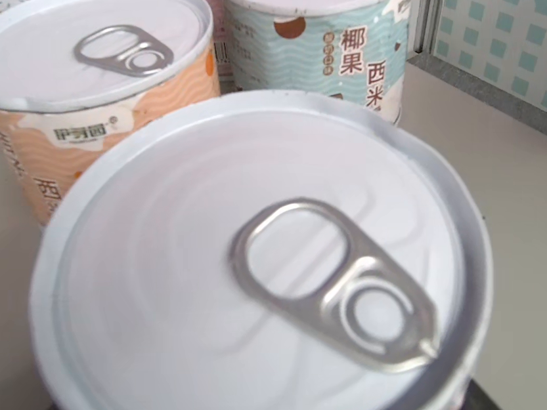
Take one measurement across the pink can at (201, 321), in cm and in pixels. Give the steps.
Physical span ≈ 6.8 cm
Edge pixels: (31, 321), (487, 321)
Apparent span = 487 - 31 = 456 px
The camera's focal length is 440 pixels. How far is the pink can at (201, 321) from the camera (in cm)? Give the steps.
Depth = focal length * physical span / apparent span = 440 * 6.8 / 456 = 6.6 cm
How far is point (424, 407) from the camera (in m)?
0.06
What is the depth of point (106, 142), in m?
0.12
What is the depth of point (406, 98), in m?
0.21
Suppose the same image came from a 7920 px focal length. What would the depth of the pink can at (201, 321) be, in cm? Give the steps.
Depth = focal length * physical span / apparent span = 7920 * 6.8 / 456 = 118.1 cm
